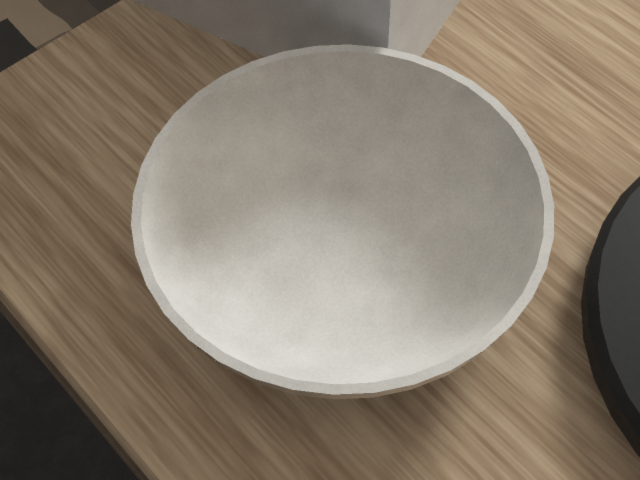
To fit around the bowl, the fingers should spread 0.125 m.
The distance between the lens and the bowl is 0.340 m.
